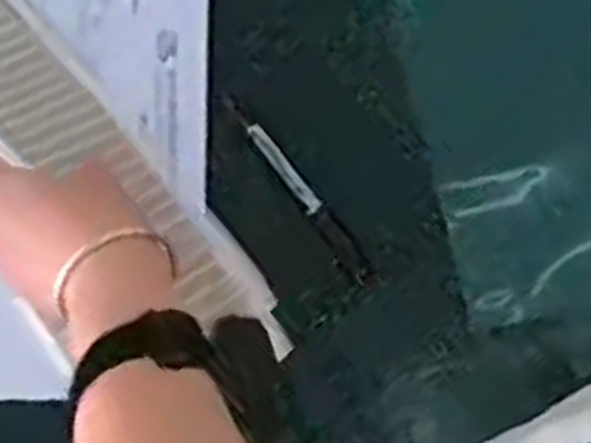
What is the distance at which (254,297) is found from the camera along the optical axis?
0.627 m

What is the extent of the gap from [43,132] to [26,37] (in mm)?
72

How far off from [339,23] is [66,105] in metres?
0.173

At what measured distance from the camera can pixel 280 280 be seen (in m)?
0.639

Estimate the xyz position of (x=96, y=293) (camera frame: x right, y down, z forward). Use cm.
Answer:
(-9.7, 3.5, 53.7)

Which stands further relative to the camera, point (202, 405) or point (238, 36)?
point (238, 36)

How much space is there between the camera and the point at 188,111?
659 mm

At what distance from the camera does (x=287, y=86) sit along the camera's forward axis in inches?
26.42

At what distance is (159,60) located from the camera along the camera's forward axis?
0.667 metres

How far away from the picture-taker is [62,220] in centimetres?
56.2

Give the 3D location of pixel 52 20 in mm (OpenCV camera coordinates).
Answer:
(-148, -122, 675)

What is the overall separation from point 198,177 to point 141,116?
5.1cm

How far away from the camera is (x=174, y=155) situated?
650 millimetres

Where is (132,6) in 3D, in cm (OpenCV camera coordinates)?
(-10.0, -13.2, 67.8)

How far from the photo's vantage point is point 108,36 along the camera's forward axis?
673 millimetres

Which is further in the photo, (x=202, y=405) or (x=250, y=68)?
(x=250, y=68)

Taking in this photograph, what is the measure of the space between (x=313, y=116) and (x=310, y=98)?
0.012 metres

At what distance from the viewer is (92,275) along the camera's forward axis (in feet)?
1.765

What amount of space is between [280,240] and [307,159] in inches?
2.09

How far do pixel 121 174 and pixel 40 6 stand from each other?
0.124 meters
